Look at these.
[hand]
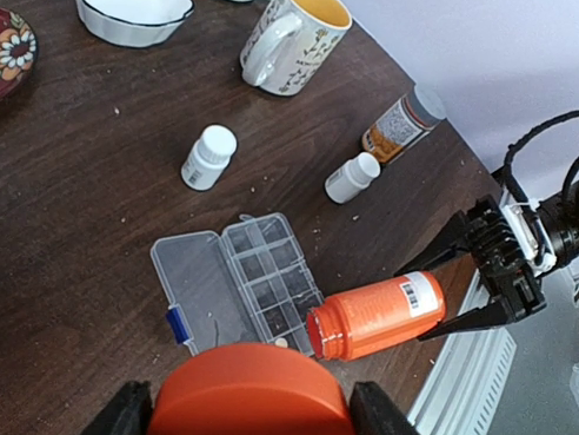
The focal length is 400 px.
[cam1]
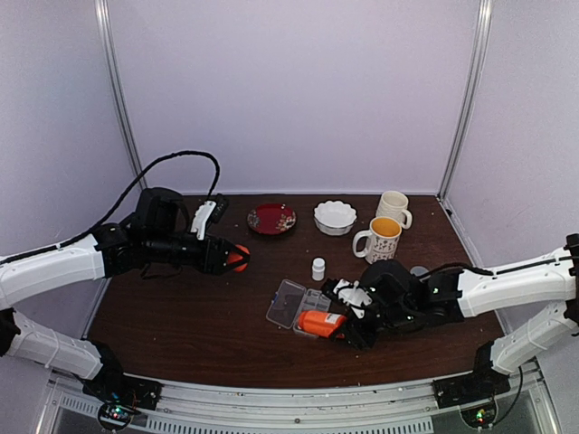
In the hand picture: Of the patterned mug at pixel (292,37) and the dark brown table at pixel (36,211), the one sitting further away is the patterned mug.
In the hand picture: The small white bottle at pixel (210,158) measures 1.3 in across.
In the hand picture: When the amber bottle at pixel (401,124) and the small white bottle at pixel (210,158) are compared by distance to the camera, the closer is the small white bottle.
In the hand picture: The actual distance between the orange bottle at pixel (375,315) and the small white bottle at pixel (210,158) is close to 7.0 in.
